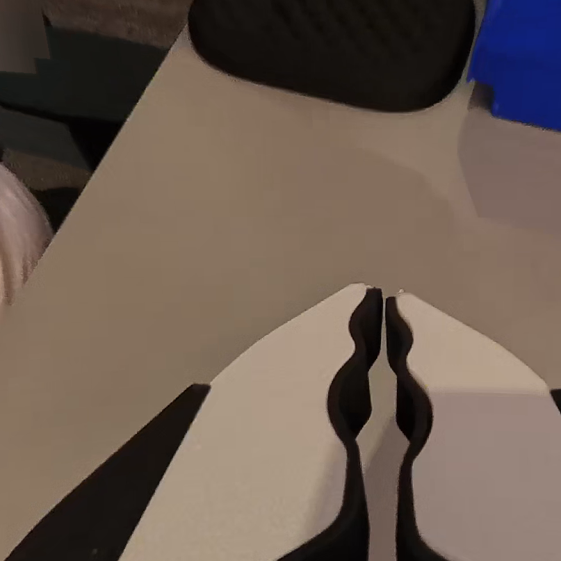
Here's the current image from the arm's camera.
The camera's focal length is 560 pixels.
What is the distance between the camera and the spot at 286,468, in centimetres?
7.7 centimetres
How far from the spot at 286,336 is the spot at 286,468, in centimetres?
3.4 centimetres
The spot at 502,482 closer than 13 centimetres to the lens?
Yes
